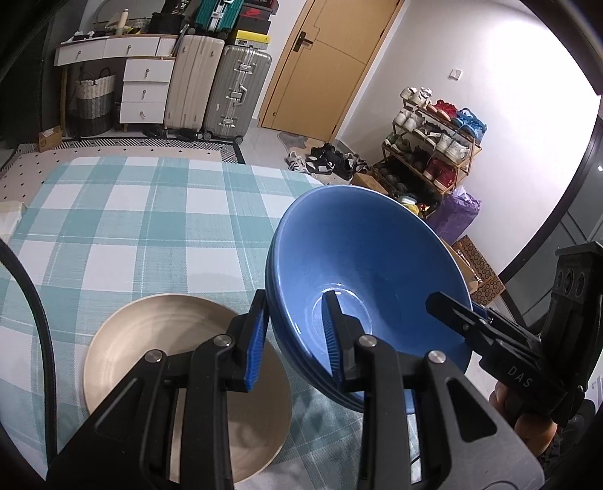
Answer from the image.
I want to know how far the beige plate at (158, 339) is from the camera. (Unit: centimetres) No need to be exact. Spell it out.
twenty-four centimetres
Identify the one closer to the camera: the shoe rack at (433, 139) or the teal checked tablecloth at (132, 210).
the teal checked tablecloth
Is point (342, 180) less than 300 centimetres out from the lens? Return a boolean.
true
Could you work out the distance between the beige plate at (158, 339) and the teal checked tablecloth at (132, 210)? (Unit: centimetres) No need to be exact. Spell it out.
twenty-seven centimetres
